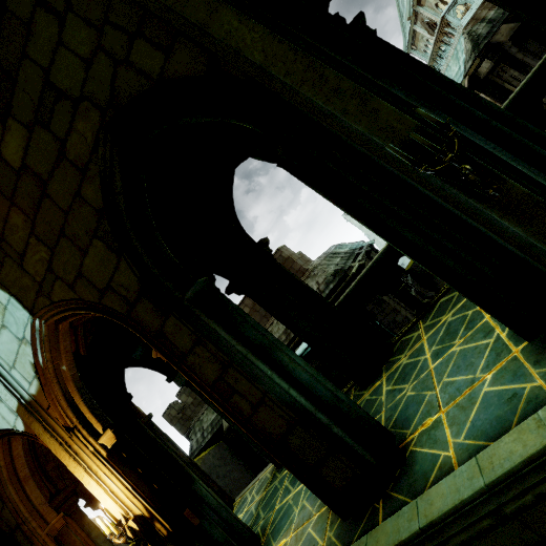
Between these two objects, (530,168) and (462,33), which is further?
(462,33)

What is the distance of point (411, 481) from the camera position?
3.32m

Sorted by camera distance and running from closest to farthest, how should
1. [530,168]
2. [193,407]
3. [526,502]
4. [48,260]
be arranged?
[526,502]
[530,168]
[48,260]
[193,407]

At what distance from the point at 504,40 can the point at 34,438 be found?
20.5 metres

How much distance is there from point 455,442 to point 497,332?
4.57 ft

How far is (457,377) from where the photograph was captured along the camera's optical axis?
3.93m

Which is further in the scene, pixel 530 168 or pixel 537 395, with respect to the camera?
pixel 537 395

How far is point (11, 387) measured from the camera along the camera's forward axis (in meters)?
5.06

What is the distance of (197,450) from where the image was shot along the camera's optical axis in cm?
2037

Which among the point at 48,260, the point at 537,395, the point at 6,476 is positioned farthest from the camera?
the point at 6,476

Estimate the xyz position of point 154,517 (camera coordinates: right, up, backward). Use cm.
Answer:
(-172, -354, -475)

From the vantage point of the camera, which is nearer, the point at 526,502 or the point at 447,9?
the point at 526,502

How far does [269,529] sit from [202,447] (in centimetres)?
1651

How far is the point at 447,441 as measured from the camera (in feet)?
10.8

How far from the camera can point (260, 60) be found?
2871 millimetres

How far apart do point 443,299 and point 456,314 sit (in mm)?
959

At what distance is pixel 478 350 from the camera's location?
3963 mm

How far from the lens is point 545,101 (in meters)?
16.4

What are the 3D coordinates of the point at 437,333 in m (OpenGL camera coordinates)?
(2.47, -0.93, -5.30)

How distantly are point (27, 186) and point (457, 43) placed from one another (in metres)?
21.2

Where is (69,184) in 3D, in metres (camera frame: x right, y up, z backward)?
(-2.51, 1.09, -3.98)

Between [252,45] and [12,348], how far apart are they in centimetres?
545

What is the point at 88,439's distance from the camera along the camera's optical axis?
499 centimetres
